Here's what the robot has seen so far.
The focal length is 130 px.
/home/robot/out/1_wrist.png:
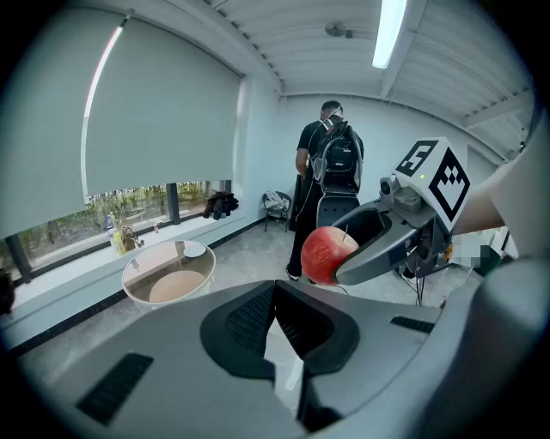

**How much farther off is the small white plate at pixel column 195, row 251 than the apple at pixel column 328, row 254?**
0.75 m

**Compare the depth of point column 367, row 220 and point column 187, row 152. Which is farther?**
point column 187, row 152

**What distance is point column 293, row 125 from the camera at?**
2.51 m

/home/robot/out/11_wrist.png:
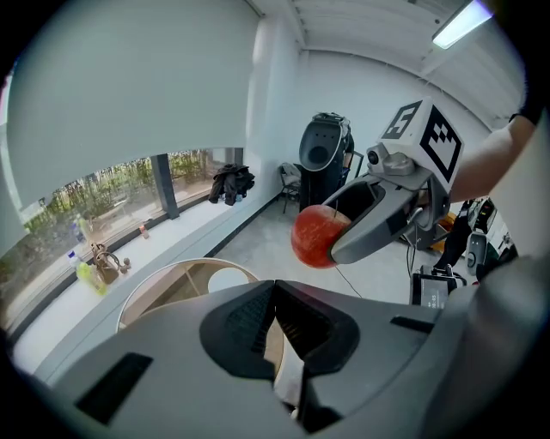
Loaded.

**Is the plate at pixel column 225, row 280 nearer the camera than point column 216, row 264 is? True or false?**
true

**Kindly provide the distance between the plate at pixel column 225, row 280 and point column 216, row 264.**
0.13 m

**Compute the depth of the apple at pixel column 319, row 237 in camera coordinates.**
0.12 m

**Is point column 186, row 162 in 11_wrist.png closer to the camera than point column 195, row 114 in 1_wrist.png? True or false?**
true

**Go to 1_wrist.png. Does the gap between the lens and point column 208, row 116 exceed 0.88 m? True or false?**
true

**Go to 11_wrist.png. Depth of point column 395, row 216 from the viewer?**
0.08 m

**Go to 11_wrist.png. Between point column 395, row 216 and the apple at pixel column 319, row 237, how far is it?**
0.07 m

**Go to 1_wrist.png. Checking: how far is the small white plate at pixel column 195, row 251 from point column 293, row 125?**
3.01 m

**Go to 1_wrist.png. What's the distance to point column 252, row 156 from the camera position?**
2.13 m

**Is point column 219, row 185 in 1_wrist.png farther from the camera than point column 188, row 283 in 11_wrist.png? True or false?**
true

